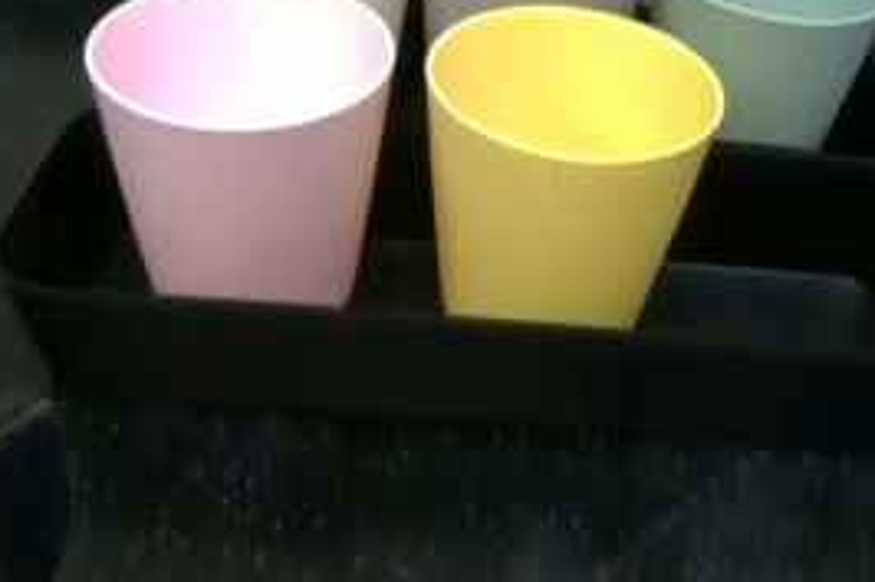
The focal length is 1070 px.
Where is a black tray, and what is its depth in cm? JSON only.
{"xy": [814, 274], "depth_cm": 35.6}
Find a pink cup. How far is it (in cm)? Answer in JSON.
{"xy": [245, 60], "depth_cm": 30.1}
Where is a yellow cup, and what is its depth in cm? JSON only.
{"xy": [574, 93], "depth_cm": 31.1}
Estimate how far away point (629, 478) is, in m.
0.280
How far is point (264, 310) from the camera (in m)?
0.260
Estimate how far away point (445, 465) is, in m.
0.277
